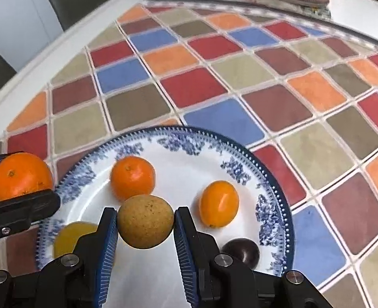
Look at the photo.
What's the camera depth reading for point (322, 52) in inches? 13.5 inches
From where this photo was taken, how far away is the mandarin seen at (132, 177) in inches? 7.6 inches
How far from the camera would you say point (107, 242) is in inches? 3.4 inches
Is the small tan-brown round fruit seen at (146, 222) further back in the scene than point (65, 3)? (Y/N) N
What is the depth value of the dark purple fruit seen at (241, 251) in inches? 6.3 inches
